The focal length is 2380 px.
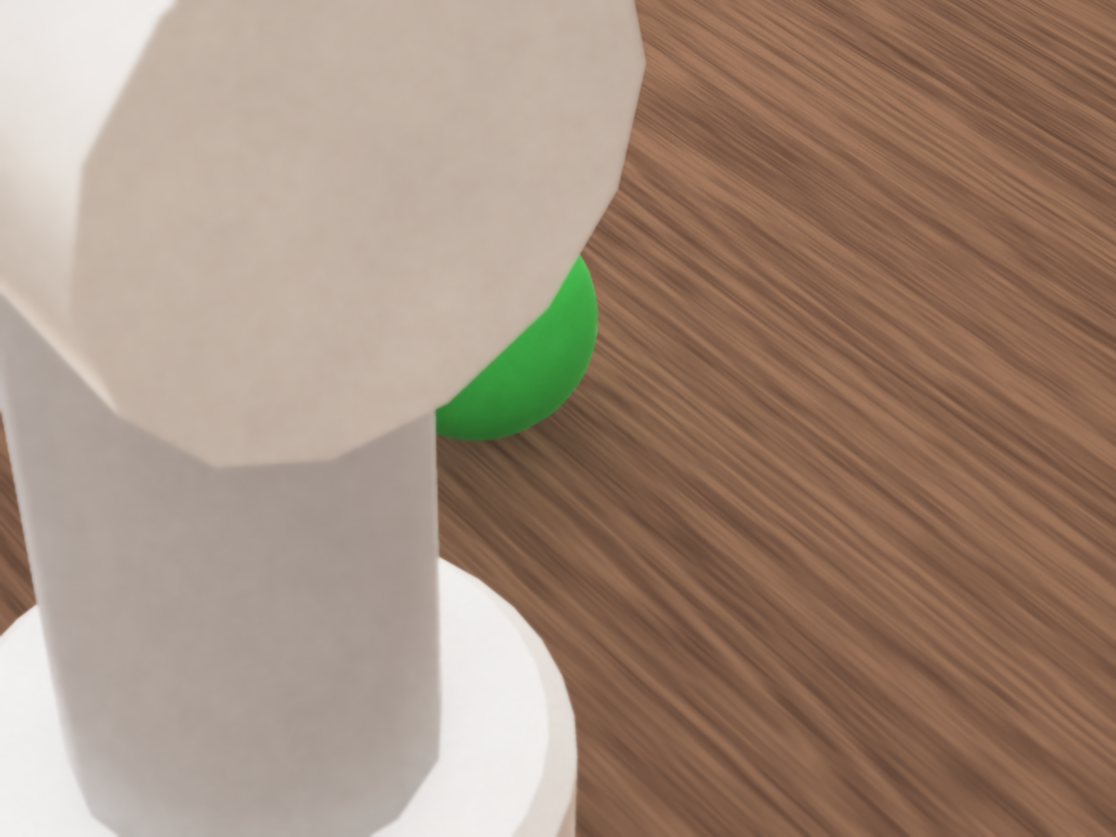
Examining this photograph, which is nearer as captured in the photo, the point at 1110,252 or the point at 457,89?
the point at 457,89

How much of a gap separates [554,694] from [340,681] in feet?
0.169

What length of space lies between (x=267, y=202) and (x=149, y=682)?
0.084m

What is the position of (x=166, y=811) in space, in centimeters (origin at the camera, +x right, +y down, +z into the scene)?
(-5.0, 5.0, 30.1)

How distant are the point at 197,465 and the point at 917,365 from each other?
211 mm

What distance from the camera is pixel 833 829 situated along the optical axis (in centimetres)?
35.9

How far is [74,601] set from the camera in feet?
0.930

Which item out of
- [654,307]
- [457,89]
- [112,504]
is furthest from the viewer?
[654,307]

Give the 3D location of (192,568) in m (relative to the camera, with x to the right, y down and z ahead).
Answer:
(-0.042, 0.017, 0.270)

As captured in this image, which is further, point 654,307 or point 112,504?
point 654,307

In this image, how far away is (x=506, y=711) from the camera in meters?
0.329

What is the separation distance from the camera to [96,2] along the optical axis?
20.9 cm

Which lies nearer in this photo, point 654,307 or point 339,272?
point 339,272

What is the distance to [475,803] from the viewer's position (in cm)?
31.7

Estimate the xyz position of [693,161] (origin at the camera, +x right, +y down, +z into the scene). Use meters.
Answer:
(0.028, -0.053, 0.490)

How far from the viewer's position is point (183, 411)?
23.2 centimetres

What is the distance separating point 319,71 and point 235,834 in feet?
0.393

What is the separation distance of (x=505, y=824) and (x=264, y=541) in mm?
65

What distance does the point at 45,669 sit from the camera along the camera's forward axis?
334 mm

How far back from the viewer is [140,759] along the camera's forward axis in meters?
0.295

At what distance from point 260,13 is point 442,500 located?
0.681ft

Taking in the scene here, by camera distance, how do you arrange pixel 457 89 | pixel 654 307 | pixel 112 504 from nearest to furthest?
pixel 457 89 → pixel 112 504 → pixel 654 307

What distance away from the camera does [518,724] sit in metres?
0.327
